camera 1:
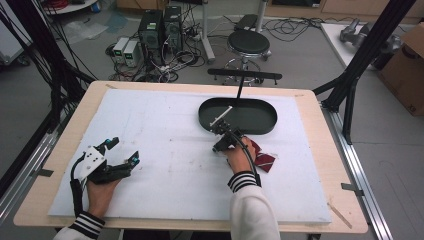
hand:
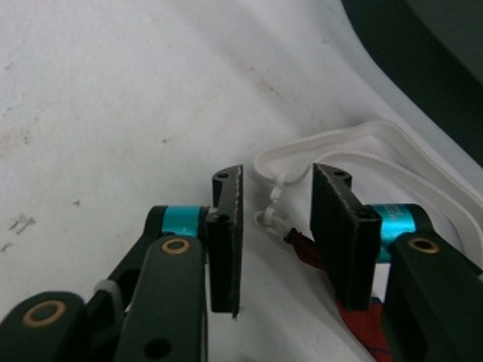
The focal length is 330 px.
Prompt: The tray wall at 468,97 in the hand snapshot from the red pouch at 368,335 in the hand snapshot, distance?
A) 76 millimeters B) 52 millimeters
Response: A

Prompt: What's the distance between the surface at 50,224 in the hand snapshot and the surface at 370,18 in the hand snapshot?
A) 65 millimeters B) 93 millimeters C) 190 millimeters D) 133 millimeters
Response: D

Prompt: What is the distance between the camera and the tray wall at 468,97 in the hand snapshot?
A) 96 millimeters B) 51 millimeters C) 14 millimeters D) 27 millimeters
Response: A

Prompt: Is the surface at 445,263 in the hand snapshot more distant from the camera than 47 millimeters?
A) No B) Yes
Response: B

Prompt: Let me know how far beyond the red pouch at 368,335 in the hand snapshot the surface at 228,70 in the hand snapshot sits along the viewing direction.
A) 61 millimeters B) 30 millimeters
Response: B

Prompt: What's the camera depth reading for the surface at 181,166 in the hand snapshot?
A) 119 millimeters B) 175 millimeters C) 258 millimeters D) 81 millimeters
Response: A

